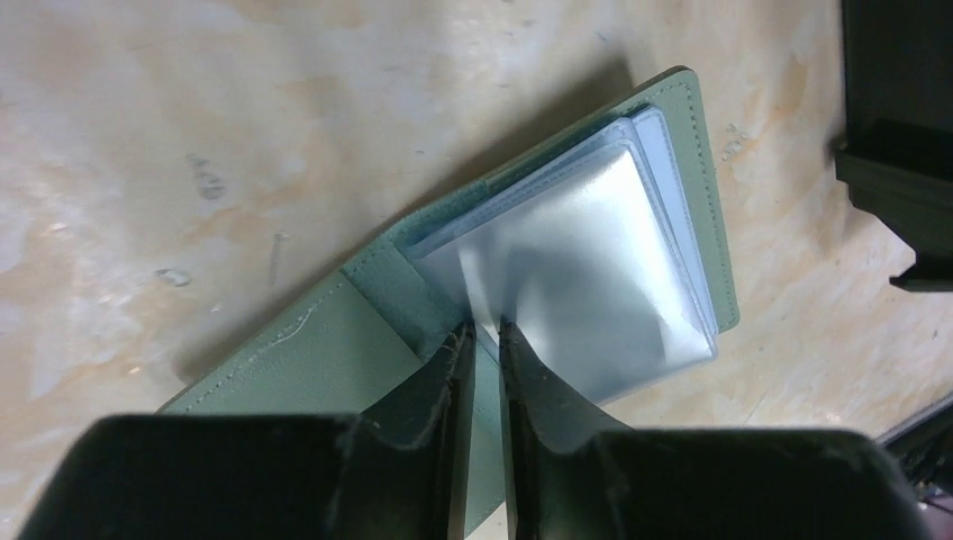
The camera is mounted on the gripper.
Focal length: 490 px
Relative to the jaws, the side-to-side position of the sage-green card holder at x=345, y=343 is 1.5in to the left.
